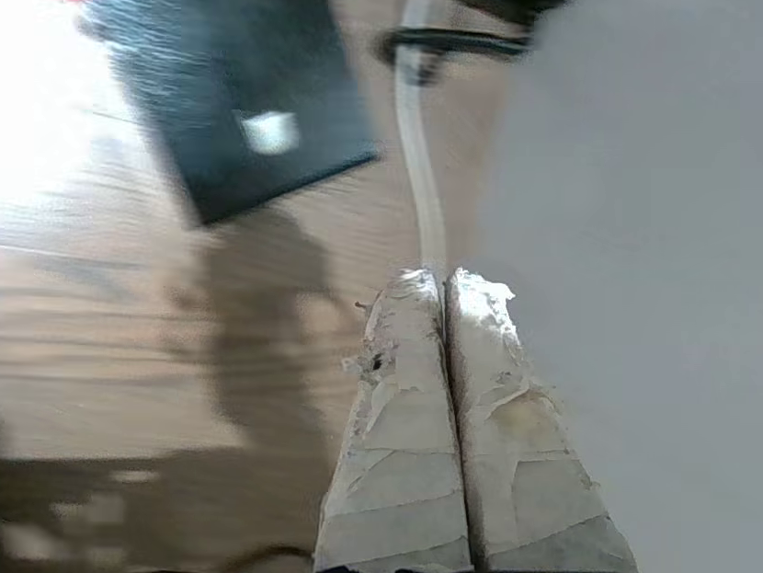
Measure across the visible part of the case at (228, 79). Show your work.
Actual span ≈ 15.9 cm
Opposite edges: (141, 115), (340, 34)
Span in the image = √((340 − 141)² + (115 − 34)²) = 215 px
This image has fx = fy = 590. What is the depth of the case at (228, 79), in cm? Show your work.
Depth = focal length × actual span / span in the image = 590 × 15.9 / 215 = 43.6 cm
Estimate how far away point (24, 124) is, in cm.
49.9
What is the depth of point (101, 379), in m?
0.585
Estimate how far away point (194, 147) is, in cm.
42.8
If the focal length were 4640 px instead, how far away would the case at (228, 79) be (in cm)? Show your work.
Depth = focal length × actual span / span in the image = 4640 × 15.9 / 215 = 343.1 cm
